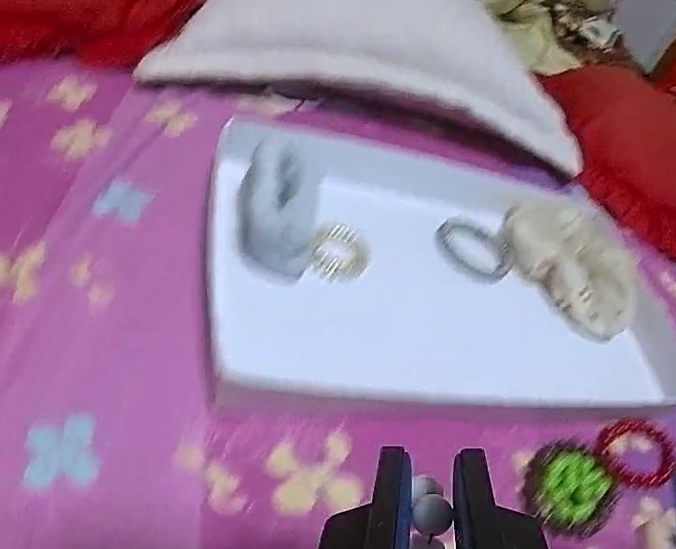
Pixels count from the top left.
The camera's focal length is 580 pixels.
Estimate depth: point 591,233. Tell me briefly.
Answer:
Close to 43.6 centimetres.
Estimate depth: point 628,453. Tell me briefly.
Answer:
Close to 33.1 centimetres.
Estimate depth: point 546,486. Tell me briefly.
Answer:
Close to 28.4 centimetres.
Estimate depth: point 524,265. Tell me briefly.
Answer:
Close to 41.5 centimetres.
Estimate depth: point 573,406. Tell me briefly.
Answer:
Close to 30.4 centimetres.
Estimate depth: point 58,461. Tell me briefly.
Answer:
Close to 21.9 centimetres.
